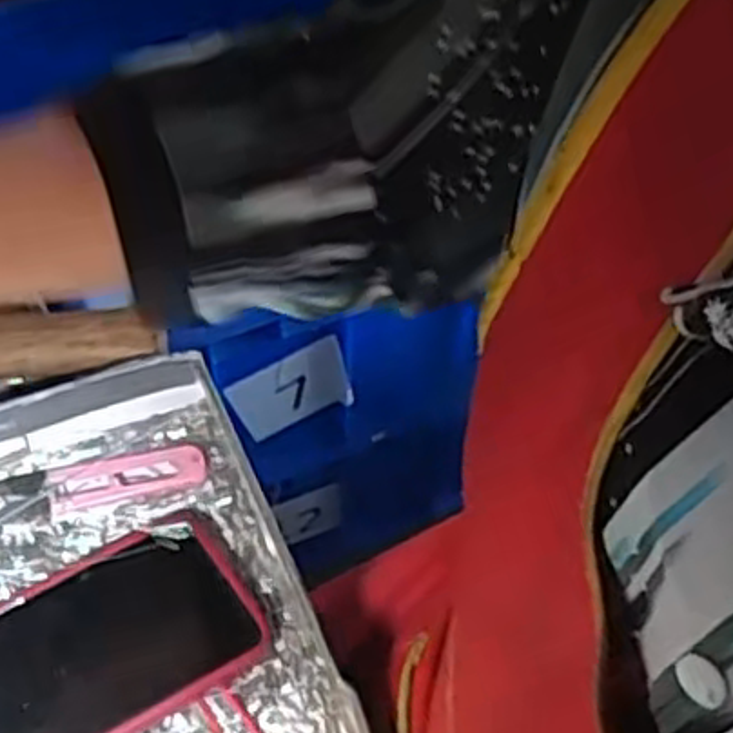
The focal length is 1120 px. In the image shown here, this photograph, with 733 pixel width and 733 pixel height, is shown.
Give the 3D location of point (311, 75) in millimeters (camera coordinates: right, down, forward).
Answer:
(-19, -95, 380)

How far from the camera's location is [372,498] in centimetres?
115.7

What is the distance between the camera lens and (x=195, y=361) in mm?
498

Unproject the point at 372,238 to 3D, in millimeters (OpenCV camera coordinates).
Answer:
(2, -44, 401)

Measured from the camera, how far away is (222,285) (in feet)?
1.294

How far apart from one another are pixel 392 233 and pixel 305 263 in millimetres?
33

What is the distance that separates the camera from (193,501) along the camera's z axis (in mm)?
489

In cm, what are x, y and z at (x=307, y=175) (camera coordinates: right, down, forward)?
(-2.0, -6.3, 38.0)

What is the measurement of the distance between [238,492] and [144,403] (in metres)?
0.062

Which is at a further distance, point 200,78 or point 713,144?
point 200,78

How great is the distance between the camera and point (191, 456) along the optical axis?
0.494 metres

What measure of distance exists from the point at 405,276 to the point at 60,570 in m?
0.190

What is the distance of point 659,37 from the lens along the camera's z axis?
264 millimetres

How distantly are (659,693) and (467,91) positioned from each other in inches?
7.01

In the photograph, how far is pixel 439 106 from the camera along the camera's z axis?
0.339 m

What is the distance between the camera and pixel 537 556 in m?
0.293

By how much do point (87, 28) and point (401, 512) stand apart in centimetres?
57.4

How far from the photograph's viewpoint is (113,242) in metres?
0.357

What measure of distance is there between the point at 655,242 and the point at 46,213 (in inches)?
7.19
